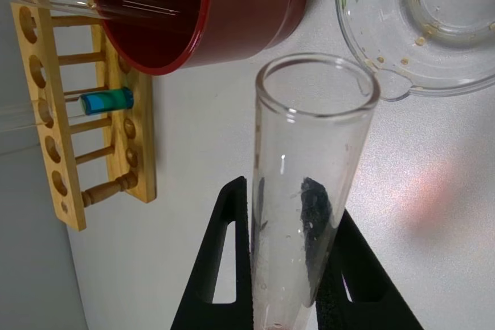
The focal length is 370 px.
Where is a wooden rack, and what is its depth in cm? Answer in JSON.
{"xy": [127, 151], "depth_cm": 35.9}
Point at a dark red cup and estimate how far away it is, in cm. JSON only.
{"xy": [241, 26], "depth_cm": 17.3}
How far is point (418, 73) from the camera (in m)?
0.168
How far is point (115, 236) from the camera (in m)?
0.474
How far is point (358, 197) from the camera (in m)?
0.236
